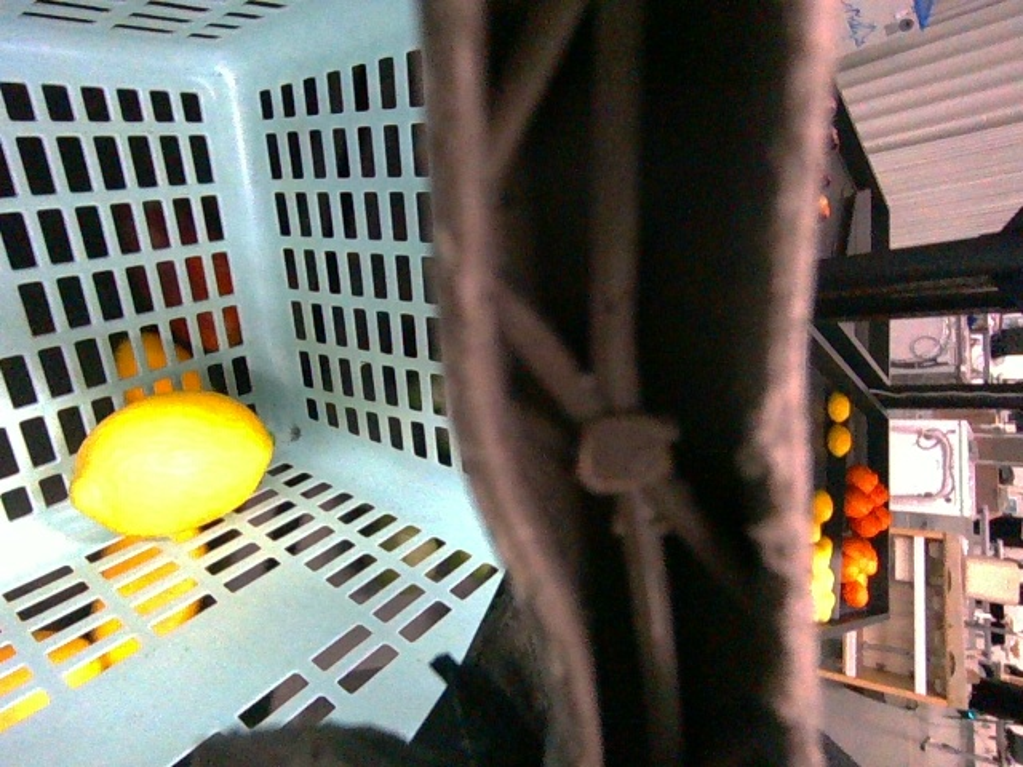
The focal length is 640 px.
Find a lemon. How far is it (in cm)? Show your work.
Pixel: (175, 464)
Opposite edges: (171, 392), (171, 534)
Size in pixels = 534 - 392 = 142 px
Actual size: about 6.1 cm
Distance = focal length * actual size / size in pixels = 640 * 6.1 / 142 = 27.5 cm
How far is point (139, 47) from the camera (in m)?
0.257
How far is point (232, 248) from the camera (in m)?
0.309
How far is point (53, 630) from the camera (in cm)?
24.6
